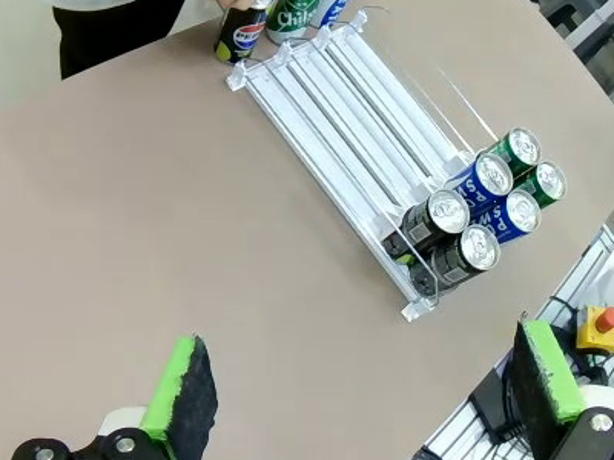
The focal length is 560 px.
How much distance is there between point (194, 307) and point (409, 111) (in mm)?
413

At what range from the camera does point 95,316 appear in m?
0.538

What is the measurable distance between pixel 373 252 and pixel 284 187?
0.437 ft

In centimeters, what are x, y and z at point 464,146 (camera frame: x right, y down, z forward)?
(23.4, -12.2, 79.7)

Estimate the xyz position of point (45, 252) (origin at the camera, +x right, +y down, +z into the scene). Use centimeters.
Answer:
(-27.3, 2.7, 53.8)

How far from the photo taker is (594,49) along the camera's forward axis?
2.259 metres

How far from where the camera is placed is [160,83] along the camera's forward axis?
65.0cm

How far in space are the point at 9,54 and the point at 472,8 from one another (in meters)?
1.354

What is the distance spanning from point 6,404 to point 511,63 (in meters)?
0.920

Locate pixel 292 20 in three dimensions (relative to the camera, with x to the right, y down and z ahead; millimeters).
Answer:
(-20, -274, 694)

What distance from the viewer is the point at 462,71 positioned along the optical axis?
2.801 feet

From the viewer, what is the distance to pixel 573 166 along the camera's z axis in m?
0.881

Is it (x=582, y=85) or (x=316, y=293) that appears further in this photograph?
(x=582, y=85)

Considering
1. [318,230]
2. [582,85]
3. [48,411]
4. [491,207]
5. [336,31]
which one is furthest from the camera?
[582,85]

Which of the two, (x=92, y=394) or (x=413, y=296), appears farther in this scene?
(x=413, y=296)

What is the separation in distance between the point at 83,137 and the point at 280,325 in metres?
0.307

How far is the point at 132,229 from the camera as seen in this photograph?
1.907ft

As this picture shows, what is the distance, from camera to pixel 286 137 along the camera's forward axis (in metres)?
0.687

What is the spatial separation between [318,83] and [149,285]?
35.2 centimetres

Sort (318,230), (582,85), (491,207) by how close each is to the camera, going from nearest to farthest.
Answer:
1. (491,207)
2. (318,230)
3. (582,85)

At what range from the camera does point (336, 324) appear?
0.631m

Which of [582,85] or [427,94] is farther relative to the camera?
[582,85]

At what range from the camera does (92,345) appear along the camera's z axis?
1.730ft
